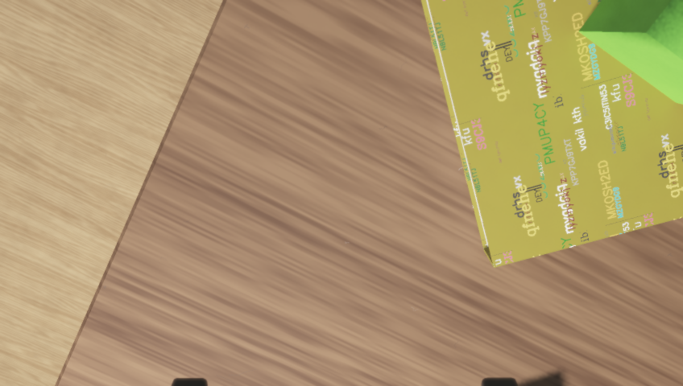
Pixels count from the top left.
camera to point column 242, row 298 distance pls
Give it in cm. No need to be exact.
Approx. 26 cm
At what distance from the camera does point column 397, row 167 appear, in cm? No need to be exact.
Approx. 24 cm
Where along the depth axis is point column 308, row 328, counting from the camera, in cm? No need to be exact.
Approx. 27 cm
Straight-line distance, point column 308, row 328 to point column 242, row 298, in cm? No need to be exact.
Approx. 4 cm
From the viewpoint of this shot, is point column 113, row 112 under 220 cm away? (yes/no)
Yes
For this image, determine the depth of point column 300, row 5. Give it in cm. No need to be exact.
Approx. 22 cm
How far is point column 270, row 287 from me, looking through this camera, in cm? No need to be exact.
Approx. 26 cm
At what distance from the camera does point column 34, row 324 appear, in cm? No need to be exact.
Approx. 110 cm
